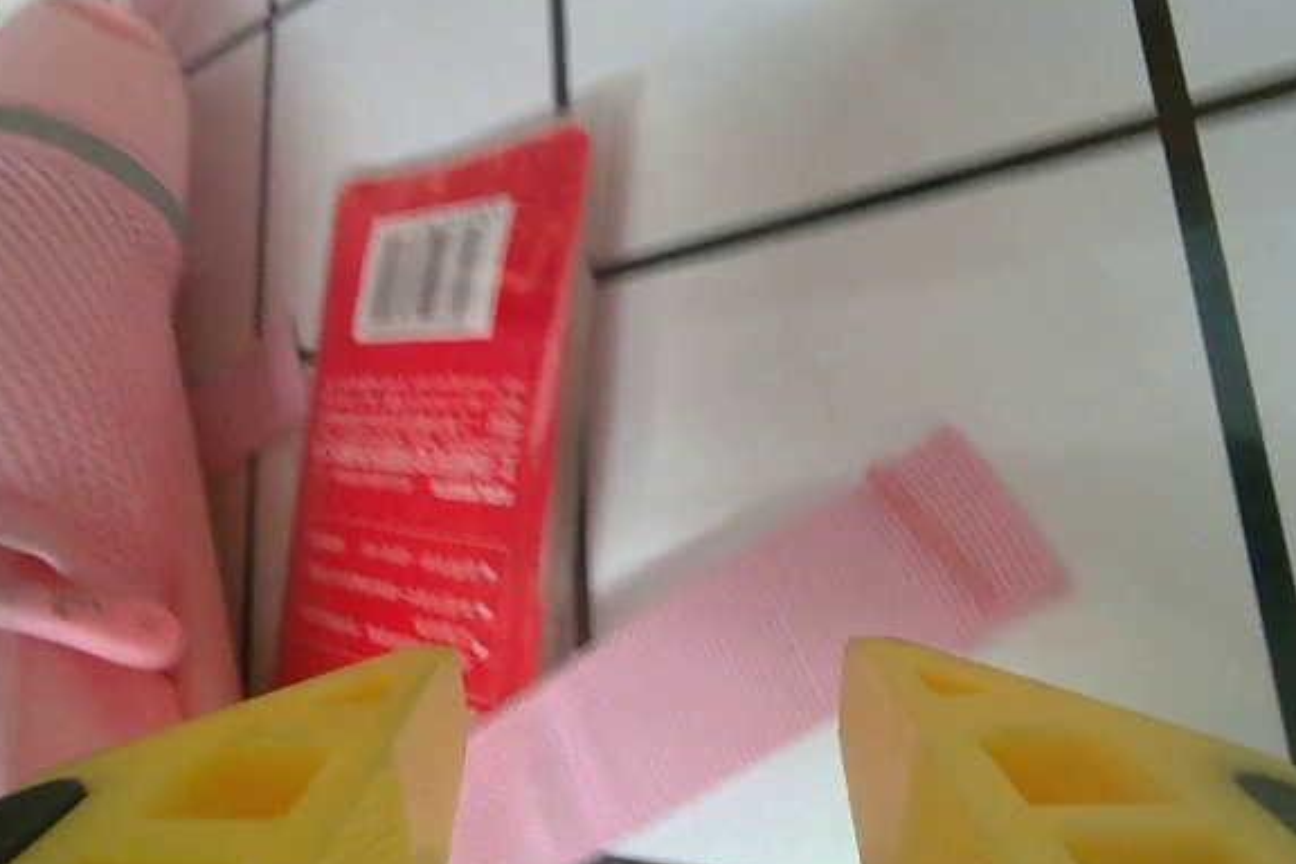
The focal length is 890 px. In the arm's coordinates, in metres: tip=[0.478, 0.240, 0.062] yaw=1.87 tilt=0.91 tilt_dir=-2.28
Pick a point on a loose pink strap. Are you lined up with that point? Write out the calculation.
Loose pink strap: at (813, 599)
Going straight down, the gripper lands at: (826, 661)
Offset right in the image ≈ -0.001 m
Offset up in the image ≈ 0.009 m
Image right, in the arm's axes = (cos(yaw), sin(yaw)) = (cos(1.87), sin(1.87)) = (-0.295, 0.956)
Image up, in the arm's axes = (-sin(yaw), cos(yaw)) = (-0.956, -0.295)
Move = offset right × image right + offset up × image up = -0.001 × (-0.295, 0.956) + 0.009 × (-0.956, -0.295) = (-0.008, -0.004) m
Target = tip + move = (0.478, 0.240) + (-0.008, -0.004) = (0.470, 0.236) m
Distance to move = √((-0.008)² + (-0.004)²) = 0.009 m
Lined up (within 0.02 m)? 0.009 < 0.02, so yes
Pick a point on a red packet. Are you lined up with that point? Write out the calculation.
Red packet: at (442, 421)
Going straight down, the gripper lands at: (826, 661)
Offset right in the image ≈ -0.069 m
Offset up in the image ≈ 0.042 m
Image right, in the arm's axes = (cos(yaw), sin(yaw)) = (cos(1.87), sin(1.87)) = (-0.295, 0.956)
Image up, in the arm's axes = (-sin(yaw), cos(yaw)) = (-0.956, -0.295)
Move = offset right × image right + offset up × image up = -0.069 × (-0.295, 0.956) + 0.042 × (-0.956, -0.295) = (-0.020, -0.078) m
Target = tip + move = (0.478, 0.240) + (-0.020, -0.078) = (0.458, 0.162) m
Distance to move = √((-0.020)² + (-0.078)²) = 0.081 m
Lined up (within 0.02 m)? 0.081 ≥ 0.02, so no
